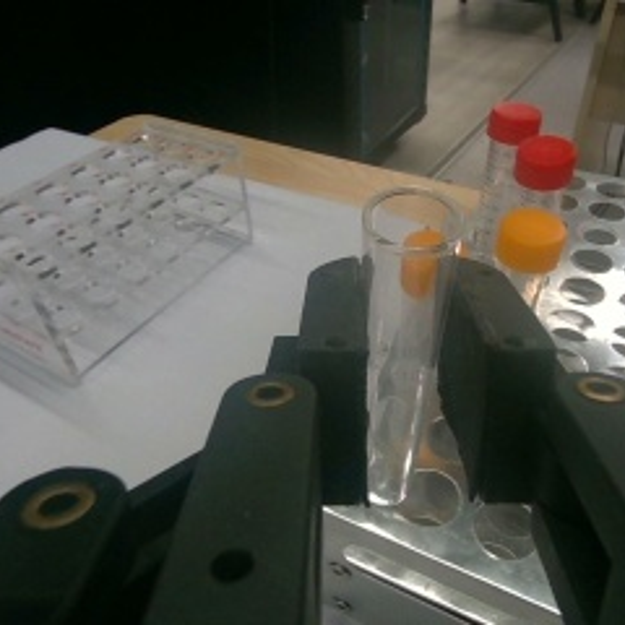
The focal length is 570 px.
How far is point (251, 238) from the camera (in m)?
0.395
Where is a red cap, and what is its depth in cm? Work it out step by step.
Location: (532, 144)
Opposite edges: (515, 159), (575, 167)
Size in pixels = √((575 - 515)² + (167 - 159)²) = 61 px
True size ≈ 2.1 cm
Depth = focal length · true size / size in pixels = 570 · 2.1 / 61 = 19.6 cm
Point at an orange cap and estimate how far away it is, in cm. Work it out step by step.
Location: (529, 238)
Opposite edges: (499, 231), (561, 251)
Size in pixels = √((561 - 499)² + (251 - 231)²) = 65 px
True size ≈ 2.0 cm
Depth = focal length · true size / size in pixels = 570 · 2.0 / 65 = 17.5 cm
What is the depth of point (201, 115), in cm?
131.2
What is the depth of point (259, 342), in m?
0.323
